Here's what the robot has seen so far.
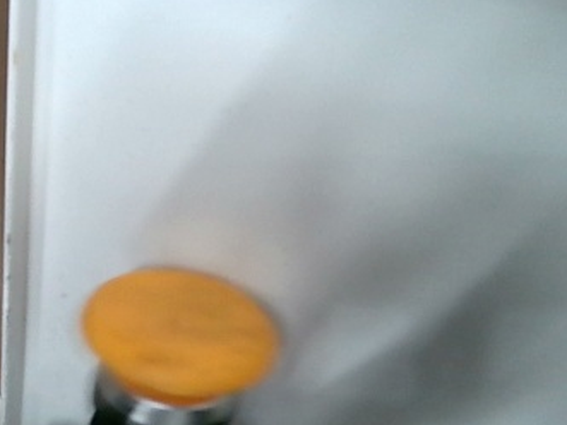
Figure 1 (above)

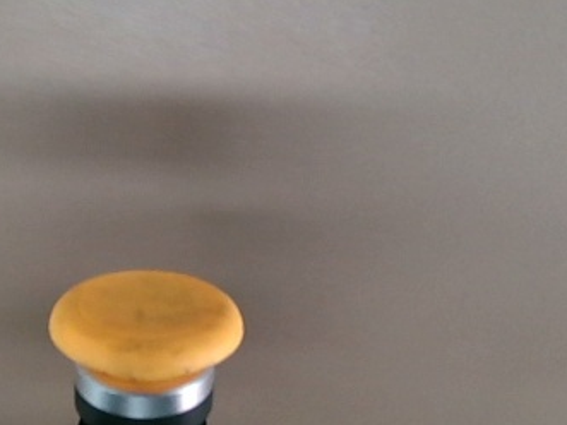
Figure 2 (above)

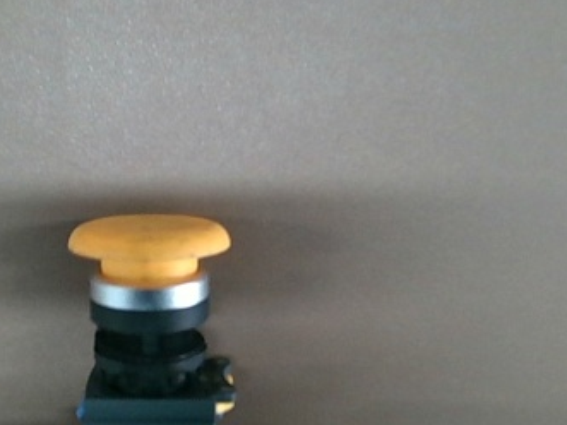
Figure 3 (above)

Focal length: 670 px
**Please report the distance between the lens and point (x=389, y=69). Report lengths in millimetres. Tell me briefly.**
181 mm, roughly.

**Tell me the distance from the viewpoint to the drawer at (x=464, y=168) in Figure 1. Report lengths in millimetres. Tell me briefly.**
I'd estimate 151 mm.

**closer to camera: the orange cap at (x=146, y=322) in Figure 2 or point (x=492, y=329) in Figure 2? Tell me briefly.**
The orange cap at (x=146, y=322) in Figure 2 is closer to the camera.

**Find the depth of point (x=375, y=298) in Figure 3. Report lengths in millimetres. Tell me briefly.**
Depth: 186 mm.

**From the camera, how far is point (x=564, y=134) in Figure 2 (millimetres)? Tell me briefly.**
I'd say 326 mm.

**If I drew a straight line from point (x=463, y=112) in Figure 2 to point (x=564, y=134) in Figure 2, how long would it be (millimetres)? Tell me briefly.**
I'd say 50 mm.

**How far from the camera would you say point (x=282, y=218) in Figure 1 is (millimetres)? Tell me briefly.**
158 mm.

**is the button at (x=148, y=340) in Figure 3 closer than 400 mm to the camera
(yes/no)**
yes

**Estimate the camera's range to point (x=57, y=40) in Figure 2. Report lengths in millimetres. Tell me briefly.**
Depth: 279 mm.

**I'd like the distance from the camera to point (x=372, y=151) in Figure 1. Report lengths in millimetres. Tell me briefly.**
I'd say 152 mm.

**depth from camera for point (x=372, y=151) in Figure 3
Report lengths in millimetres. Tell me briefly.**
It's roughly 182 mm from the lens.

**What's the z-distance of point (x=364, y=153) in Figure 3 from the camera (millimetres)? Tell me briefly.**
It's 182 mm away.

